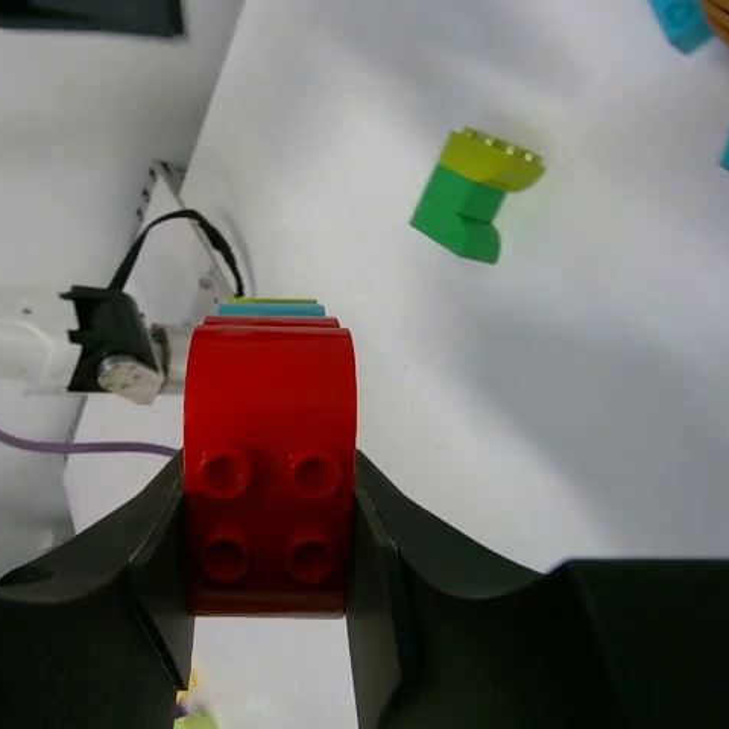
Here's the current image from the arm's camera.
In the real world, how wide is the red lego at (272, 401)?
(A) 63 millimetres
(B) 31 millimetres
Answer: (B)
